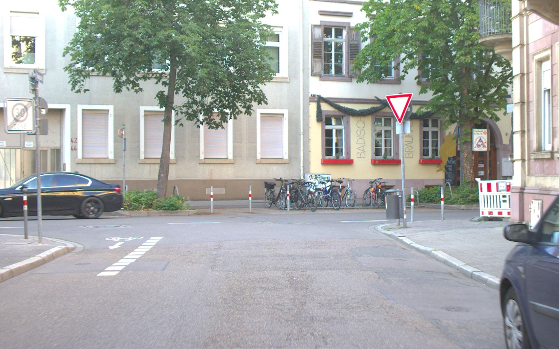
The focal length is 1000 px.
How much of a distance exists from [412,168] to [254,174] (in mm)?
7615

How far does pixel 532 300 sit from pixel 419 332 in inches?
98.2

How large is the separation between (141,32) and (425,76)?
1763cm

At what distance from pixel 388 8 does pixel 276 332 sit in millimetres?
32451

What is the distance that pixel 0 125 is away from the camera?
1513 inches

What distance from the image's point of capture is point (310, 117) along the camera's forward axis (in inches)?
1681

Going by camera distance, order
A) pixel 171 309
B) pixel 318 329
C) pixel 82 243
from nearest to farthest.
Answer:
pixel 318 329 < pixel 171 309 < pixel 82 243

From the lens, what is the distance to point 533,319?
6.88m

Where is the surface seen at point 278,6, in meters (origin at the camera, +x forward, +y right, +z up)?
(34.84, 0.02, 5.70)

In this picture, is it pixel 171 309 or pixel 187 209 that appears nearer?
pixel 171 309

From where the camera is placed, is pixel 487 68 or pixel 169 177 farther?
pixel 487 68

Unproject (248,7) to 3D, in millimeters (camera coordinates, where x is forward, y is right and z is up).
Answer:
(34170, -990, 5568)

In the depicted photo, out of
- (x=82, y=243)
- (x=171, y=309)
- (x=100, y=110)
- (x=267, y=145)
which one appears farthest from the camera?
(x=267, y=145)

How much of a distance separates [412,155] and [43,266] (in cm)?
3051

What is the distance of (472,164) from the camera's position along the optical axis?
39.2 meters

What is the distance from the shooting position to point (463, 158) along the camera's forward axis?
45.6 m

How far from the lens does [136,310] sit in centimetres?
1062

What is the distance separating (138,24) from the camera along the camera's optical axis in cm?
3100

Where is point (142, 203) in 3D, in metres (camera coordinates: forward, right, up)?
(33.24, -4.50, -1.06)

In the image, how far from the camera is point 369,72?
43.7 metres

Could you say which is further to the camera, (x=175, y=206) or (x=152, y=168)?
(x=152, y=168)

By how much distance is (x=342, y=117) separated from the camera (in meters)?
43.7

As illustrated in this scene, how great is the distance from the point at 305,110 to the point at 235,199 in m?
5.03
